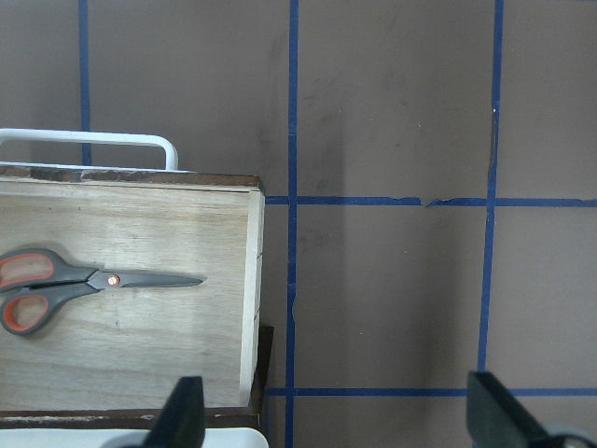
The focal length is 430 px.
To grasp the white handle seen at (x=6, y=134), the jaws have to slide left.
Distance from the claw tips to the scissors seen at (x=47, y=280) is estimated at 0.343 meters.
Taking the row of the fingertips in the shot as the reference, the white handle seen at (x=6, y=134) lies above it.
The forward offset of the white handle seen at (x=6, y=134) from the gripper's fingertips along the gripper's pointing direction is 0.224 meters.
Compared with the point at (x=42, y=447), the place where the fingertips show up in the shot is higher.
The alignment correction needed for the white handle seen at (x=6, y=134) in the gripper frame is 0.266 meters to the left and 0.116 meters up.
